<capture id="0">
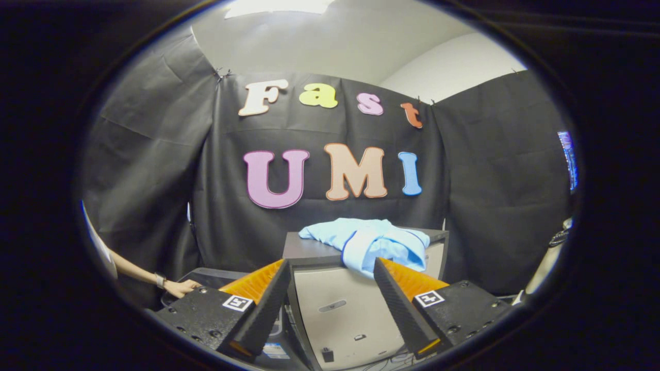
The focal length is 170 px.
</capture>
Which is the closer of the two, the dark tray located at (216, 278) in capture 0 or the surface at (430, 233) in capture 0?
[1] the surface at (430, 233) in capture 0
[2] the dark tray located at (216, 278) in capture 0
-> 1
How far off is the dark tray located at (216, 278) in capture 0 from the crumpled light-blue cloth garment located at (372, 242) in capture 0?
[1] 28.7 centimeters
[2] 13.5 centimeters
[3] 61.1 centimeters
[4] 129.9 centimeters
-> 3
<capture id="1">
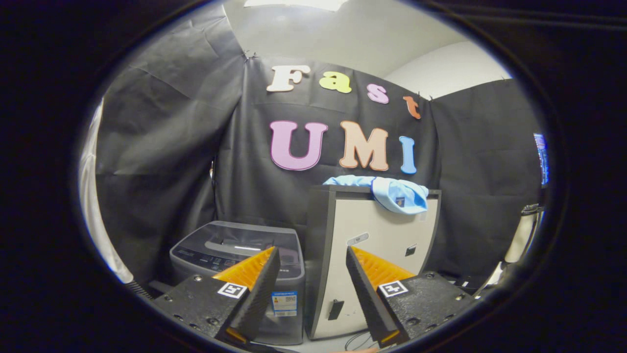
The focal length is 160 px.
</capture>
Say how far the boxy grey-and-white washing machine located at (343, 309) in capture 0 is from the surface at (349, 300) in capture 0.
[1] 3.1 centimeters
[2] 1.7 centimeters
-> 1
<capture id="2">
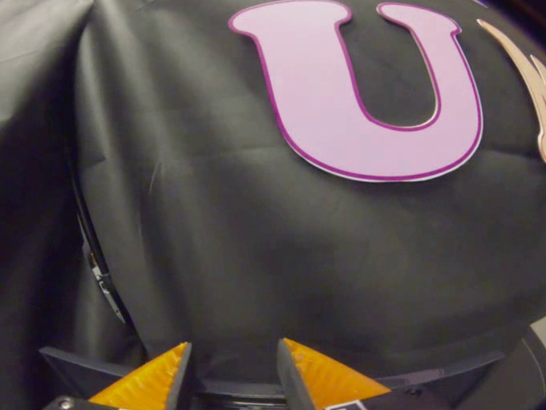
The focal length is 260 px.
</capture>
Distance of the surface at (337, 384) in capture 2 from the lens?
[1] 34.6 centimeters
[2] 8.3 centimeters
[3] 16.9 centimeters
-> 2
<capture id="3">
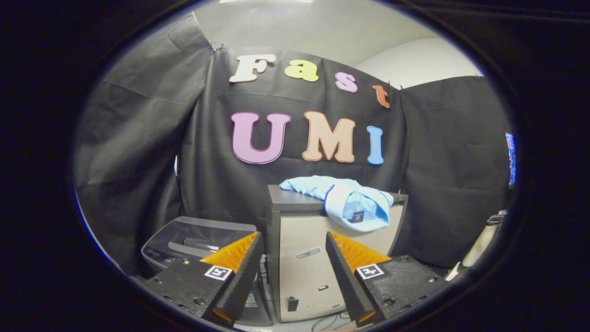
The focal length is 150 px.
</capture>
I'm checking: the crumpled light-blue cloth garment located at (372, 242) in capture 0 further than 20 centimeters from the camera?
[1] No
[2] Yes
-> 2
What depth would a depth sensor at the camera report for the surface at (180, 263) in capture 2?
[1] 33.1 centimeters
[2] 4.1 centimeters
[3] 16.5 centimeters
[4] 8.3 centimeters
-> 1
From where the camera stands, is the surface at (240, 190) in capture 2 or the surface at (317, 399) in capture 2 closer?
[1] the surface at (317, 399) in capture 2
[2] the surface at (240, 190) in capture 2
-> 1
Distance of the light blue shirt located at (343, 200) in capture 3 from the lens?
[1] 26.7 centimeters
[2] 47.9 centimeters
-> 1
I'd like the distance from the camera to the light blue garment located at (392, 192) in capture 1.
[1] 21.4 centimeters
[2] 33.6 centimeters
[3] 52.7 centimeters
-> 2
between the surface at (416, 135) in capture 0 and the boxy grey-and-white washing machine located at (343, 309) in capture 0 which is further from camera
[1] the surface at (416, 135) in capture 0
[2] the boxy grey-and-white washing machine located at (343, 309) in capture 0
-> 1
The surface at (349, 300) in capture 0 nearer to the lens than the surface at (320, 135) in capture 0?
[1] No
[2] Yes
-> 2
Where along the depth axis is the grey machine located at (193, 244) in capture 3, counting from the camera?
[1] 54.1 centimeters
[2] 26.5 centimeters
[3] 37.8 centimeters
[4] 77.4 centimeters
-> 3
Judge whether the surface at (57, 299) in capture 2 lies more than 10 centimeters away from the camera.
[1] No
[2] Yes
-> 2
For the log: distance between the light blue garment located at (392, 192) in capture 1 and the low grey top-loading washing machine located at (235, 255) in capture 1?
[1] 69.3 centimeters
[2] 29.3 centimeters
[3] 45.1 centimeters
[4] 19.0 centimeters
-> 3
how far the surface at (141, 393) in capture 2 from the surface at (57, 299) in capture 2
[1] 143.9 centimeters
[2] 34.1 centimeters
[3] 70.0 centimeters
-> 2
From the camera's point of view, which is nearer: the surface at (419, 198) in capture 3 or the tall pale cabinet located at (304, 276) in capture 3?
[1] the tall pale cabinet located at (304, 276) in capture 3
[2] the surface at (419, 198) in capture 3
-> 1
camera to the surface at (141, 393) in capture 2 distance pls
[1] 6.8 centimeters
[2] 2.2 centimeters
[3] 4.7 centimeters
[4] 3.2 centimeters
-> 1
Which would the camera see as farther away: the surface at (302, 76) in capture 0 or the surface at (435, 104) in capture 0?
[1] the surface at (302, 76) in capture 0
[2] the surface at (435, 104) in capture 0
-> 2
